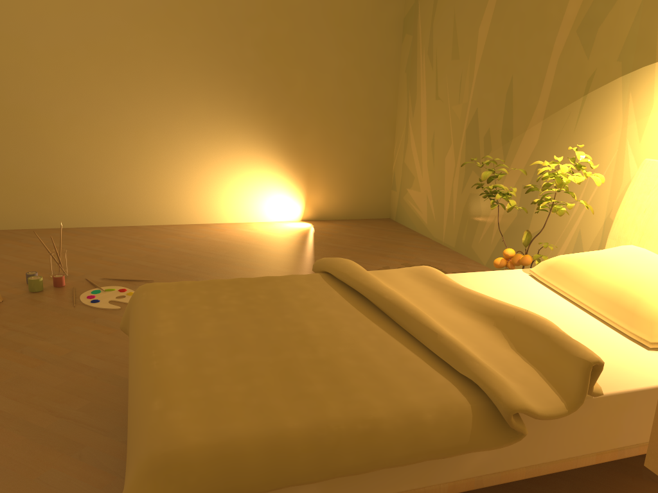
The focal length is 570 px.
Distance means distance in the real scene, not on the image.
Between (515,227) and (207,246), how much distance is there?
2171mm

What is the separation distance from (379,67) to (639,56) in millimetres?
2646

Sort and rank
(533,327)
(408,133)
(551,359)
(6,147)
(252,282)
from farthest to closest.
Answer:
(408,133) > (6,147) > (252,282) > (533,327) > (551,359)

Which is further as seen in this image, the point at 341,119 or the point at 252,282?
the point at 341,119

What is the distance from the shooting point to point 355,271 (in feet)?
6.89

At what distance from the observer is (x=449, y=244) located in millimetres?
4460

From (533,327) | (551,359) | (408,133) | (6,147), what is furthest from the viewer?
(408,133)

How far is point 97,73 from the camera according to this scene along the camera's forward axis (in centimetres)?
436

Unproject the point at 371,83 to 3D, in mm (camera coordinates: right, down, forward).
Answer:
(381, -1454, 5087)

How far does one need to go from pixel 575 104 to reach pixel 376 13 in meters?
2.38

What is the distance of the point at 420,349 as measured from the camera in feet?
5.35

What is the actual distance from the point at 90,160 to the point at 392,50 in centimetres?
273

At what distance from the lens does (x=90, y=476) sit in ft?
5.50

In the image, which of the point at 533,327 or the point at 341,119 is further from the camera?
the point at 341,119

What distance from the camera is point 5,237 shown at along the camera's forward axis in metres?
4.21

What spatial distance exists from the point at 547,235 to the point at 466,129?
1148mm

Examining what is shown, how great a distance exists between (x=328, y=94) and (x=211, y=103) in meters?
1.02

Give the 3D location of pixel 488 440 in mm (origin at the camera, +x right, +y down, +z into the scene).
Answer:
(365, 444, 1302)

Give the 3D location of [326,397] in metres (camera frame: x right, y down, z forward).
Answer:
(-0.01, 0.36, 1.34)

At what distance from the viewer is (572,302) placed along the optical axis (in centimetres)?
219

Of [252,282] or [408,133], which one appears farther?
[408,133]

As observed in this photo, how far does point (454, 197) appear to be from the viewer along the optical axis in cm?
436

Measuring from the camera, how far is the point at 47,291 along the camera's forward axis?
3151 millimetres
